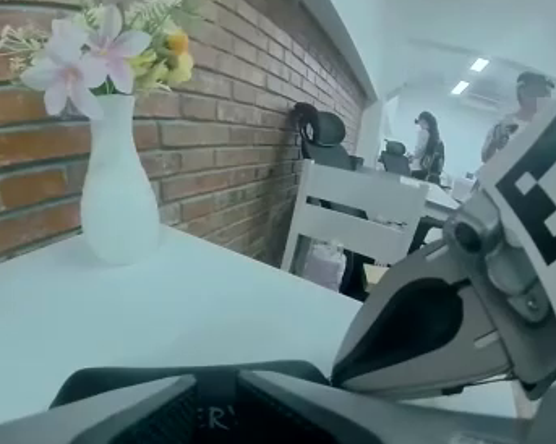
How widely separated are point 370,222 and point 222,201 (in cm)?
43.9

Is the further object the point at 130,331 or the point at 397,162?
the point at 397,162

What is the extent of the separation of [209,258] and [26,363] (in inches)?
9.70

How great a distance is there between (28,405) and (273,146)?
0.928 meters

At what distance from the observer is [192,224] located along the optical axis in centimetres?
59.4

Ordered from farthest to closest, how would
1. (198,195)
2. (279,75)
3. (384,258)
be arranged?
(279,75), (384,258), (198,195)

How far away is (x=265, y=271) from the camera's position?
12.44 inches

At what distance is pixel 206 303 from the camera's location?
0.766 feet

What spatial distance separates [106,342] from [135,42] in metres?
0.265

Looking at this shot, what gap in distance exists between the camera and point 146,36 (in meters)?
0.169

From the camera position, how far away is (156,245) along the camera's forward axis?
305 mm

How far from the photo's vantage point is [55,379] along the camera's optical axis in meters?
0.106

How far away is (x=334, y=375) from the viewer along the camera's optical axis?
0.150m

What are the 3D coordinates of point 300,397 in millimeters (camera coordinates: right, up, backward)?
(11, -62, -77)

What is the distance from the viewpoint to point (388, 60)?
2.274 m

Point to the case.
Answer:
(205, 441)

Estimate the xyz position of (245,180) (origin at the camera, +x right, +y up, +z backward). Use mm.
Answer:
(-100, 134, -784)

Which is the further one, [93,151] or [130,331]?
[93,151]
